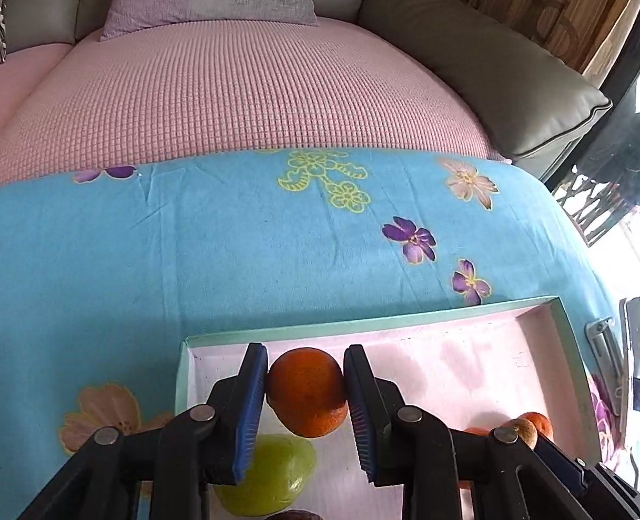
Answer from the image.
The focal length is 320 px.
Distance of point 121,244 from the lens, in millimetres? 194 millimetres from the camera.
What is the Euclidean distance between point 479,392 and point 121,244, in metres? Somewhere around 0.271 metres.
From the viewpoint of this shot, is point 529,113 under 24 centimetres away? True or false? False
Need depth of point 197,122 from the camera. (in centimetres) About 28.9 centimetres.
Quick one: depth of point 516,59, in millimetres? Looks like 409 millimetres.
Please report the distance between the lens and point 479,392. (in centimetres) Looks like 19.4 centimetres.
